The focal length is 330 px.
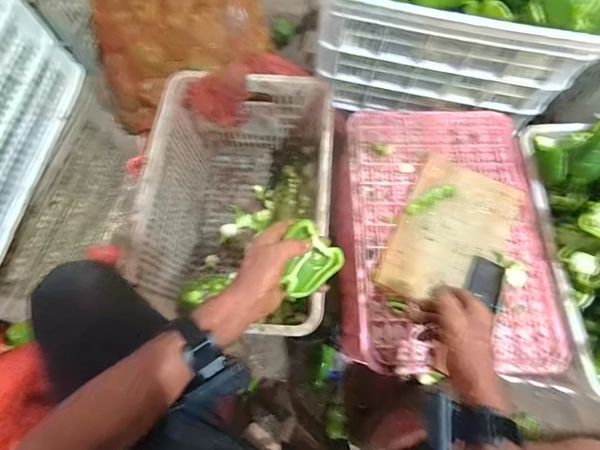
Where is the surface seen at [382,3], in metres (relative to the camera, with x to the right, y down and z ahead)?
(0.147, -0.394, 0.588)

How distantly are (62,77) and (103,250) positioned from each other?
0.422 metres

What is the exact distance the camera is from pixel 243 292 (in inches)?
14.40

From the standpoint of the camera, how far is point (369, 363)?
55.9 cm

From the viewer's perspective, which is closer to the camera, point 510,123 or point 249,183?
point 510,123

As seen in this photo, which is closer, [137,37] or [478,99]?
[478,99]

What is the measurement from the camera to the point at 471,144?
68.1cm

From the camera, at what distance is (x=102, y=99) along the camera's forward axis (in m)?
0.983

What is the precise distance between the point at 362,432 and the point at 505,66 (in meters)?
0.801

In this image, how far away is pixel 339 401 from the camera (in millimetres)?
751

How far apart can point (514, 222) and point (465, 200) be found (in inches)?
4.05

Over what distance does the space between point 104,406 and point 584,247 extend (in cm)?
74.3

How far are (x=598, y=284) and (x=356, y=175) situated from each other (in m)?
0.448

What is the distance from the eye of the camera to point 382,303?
22.84 inches

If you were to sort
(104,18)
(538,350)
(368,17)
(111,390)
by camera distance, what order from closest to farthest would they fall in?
1. (111,390)
2. (538,350)
3. (368,17)
4. (104,18)

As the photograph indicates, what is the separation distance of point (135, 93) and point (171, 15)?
23.2 centimetres

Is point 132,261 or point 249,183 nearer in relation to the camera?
point 132,261

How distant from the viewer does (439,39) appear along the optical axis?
628 mm

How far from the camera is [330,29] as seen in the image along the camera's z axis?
2.095 feet

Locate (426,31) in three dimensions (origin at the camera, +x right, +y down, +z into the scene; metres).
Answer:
(0.237, -0.363, 0.621)

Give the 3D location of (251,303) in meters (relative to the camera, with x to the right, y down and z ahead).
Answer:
(-0.054, 0.087, 0.369)

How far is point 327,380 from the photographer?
0.769m

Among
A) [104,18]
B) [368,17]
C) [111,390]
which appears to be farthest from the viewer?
[104,18]
